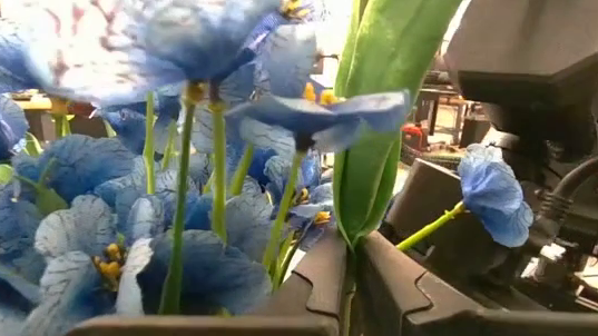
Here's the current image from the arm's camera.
<question>Assess if the spot at pixel 538,267 is at a larger distance from the camera than the spot at pixel 538,94.</question>
<answer>Yes</answer>
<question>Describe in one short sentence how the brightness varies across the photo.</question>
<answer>The upper left and central background are very bright and washed out, while the right side is much darker.</answer>
<question>Any idea how far the spot at pixel 342,260 is from the spot at 388,80, in mm? A rough figure will do.</question>
<answer>42mm</answer>
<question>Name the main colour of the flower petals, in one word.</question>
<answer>Blue</answer>
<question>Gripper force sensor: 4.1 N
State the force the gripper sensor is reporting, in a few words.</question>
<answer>4.1 N</answer>
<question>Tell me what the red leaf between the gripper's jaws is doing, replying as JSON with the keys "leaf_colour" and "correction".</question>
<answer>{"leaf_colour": "green", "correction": "The leaf at the gripper's jaws is not red but green, and it is standing upright."}</answer>
<question>Find the distance between the spot at 388,80 and the camera. [mm] A rough figure will do.</question>
<answer>82mm</answer>
